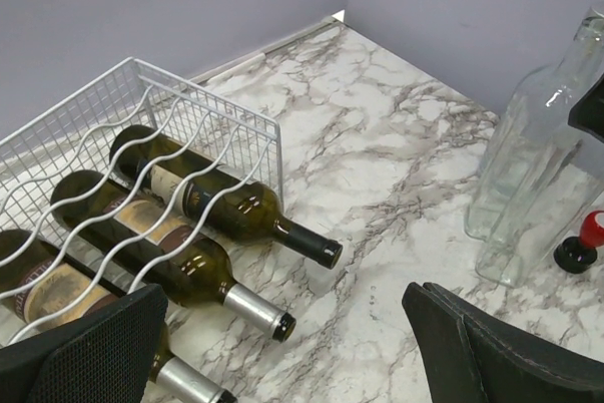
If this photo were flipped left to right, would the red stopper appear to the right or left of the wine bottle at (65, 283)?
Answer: Left.
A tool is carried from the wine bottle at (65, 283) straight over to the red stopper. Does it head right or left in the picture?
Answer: Right.
